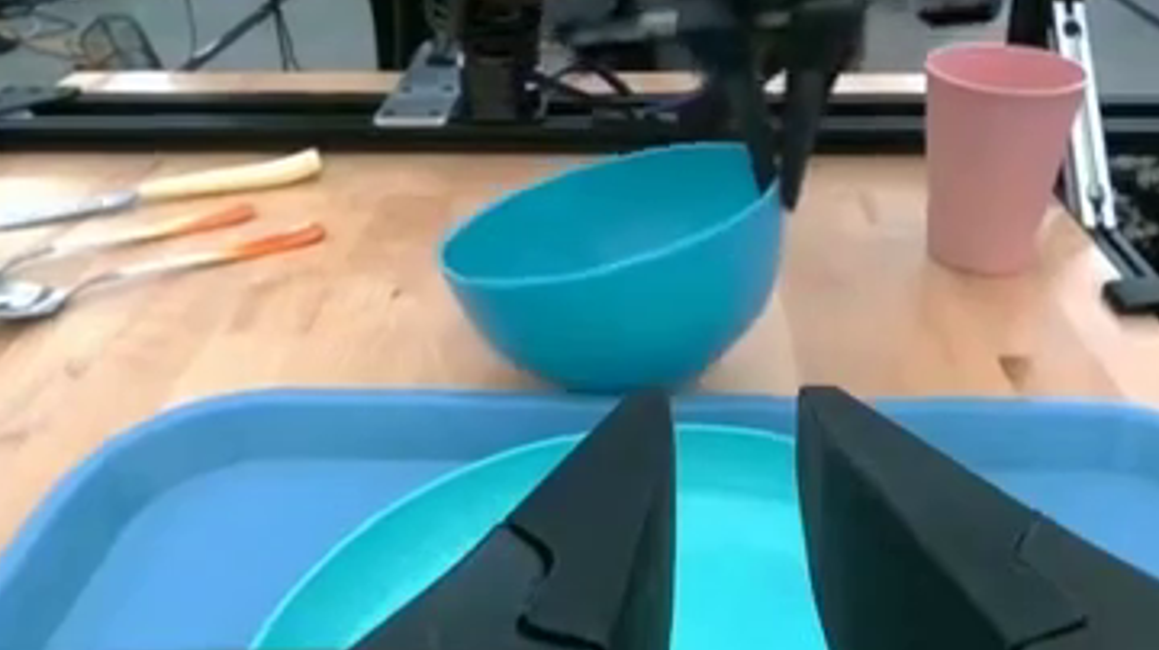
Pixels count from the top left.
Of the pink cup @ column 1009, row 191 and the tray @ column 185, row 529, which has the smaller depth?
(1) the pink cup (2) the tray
(2)

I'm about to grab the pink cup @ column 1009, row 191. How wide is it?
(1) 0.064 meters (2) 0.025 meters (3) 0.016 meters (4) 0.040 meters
(1)

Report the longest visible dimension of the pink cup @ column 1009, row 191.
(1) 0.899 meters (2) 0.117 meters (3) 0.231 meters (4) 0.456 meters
(2)

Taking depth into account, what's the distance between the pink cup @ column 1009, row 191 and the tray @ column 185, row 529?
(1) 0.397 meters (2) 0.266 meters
(1)

